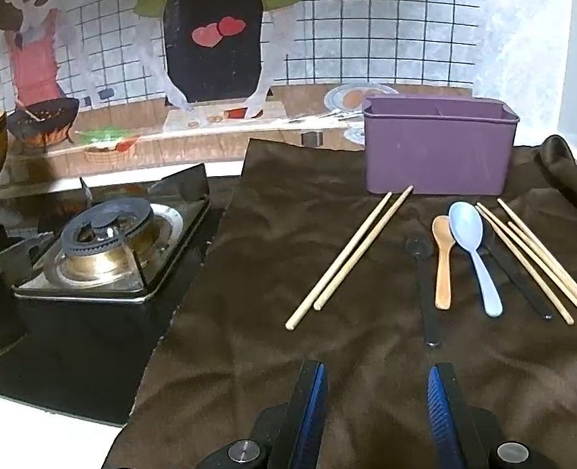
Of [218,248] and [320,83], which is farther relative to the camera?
[320,83]

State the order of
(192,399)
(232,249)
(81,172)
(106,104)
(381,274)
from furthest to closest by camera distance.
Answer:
(81,172), (106,104), (232,249), (381,274), (192,399)

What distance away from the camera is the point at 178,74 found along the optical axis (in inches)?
24.76

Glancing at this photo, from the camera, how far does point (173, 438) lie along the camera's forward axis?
0.742 ft

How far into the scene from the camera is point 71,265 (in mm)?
421

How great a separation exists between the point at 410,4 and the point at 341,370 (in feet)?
1.683

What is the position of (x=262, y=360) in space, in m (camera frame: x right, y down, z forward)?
(-0.020, 0.089, 0.288)

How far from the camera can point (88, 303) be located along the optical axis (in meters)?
0.376

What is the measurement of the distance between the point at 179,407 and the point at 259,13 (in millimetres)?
541

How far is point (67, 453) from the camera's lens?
230 millimetres

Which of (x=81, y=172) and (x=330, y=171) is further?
(x=81, y=172)

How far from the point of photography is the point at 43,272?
0.424 meters

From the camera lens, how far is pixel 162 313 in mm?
352

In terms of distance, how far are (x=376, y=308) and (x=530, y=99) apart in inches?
18.40

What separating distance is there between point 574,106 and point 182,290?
58.6 cm

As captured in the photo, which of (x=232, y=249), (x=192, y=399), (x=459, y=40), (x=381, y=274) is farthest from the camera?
(x=459, y=40)

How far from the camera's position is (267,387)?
0.876 feet

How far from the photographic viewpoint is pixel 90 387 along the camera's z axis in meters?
0.281

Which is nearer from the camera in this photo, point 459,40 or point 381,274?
point 381,274

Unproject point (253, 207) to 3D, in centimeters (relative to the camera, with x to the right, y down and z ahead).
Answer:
(-4.1, -3.1, 47.6)

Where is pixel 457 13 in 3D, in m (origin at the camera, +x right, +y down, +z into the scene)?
(0.229, -0.332, 0.511)

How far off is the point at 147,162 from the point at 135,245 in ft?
1.021

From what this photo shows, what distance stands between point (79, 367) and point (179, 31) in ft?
1.683
